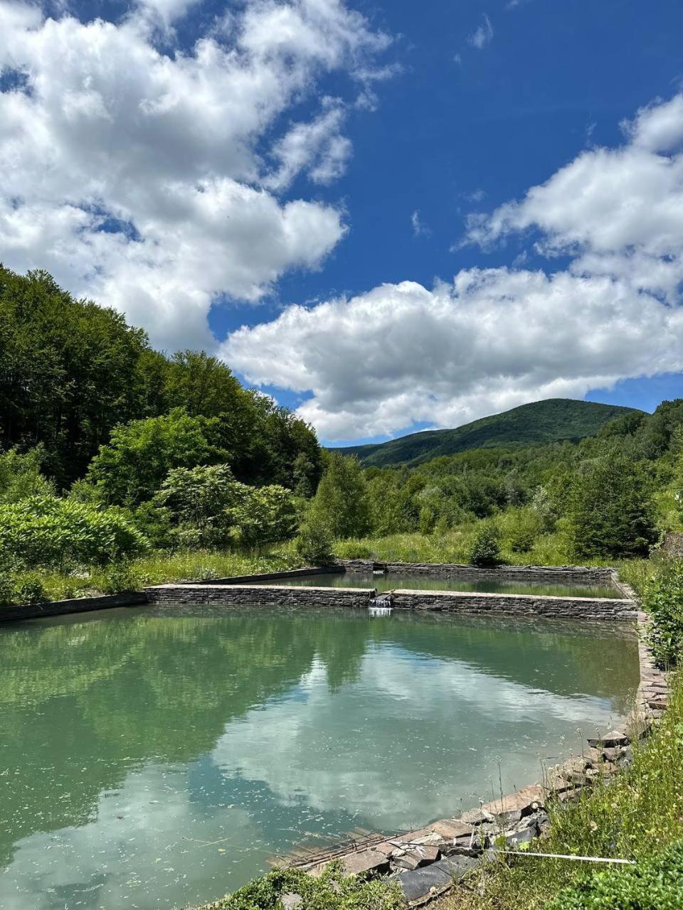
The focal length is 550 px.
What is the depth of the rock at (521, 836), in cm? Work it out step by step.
Edges: (507, 842), (537, 834)
Physical span ≈ 17.7 cm
Span in pixels = √((537 − 507)² + (842 − 834)²) = 31 px
Depth = focal length × physical span ÷ span in pixels = 550 × 17.7 ÷ 31 = 314.0 cm
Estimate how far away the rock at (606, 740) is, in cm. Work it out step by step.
Edges: (588, 743), (628, 737)
Physical span ≈ 35.0 cm
Span in pixels = √((628 − 588)² + (743 − 737)²) = 40 px
Depth = focal length × physical span ÷ span in pixels = 550 × 35.0 ÷ 40 = 481.2 cm
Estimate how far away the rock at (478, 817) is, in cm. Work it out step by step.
Edges: (460, 819), (489, 812)
Physical span ≈ 19.7 cm
Span in pixels = √((489 − 460)² + (819 − 812)²) = 30 px
Depth = focal length × physical span ÷ span in pixels = 550 × 19.7 ÷ 30 = 361.2 cm
